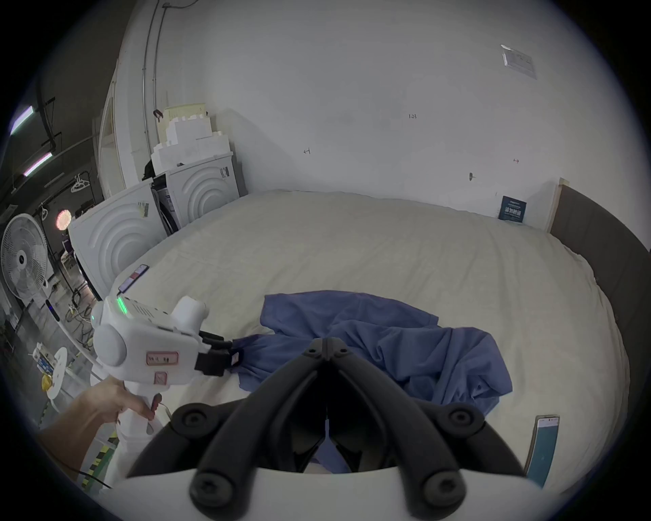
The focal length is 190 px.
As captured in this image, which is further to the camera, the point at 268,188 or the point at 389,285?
the point at 268,188

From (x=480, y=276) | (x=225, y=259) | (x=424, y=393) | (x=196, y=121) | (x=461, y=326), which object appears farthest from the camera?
(x=196, y=121)

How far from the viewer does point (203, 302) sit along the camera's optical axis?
40.9cm

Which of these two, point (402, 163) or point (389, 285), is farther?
point (402, 163)

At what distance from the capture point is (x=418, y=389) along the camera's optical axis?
20.8 centimetres

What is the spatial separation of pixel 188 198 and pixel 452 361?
139.9 centimetres

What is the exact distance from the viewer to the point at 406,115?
0.758m

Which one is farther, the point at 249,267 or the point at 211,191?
the point at 211,191

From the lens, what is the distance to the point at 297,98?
0.919 m

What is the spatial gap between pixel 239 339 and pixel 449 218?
33.91 inches

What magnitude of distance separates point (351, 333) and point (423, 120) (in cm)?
105.2

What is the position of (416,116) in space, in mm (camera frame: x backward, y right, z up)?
(-739, 468, 745)

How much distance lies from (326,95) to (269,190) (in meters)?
0.731

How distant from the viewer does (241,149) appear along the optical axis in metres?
1.283

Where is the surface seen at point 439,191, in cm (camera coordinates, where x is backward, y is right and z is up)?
(-90.2, 62.8, 38.0)

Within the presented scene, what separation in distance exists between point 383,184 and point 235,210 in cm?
84.8

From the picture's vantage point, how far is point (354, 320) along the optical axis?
31.4cm

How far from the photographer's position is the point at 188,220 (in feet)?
3.312

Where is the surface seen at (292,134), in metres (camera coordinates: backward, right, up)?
(-1.074, -0.218, 0.826)

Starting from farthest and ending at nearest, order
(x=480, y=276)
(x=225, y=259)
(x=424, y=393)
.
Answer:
(x=225, y=259) → (x=480, y=276) → (x=424, y=393)

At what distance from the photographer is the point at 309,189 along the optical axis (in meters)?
1.247

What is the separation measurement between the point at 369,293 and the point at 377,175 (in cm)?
85.4

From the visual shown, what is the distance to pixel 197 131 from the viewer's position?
36.18 inches
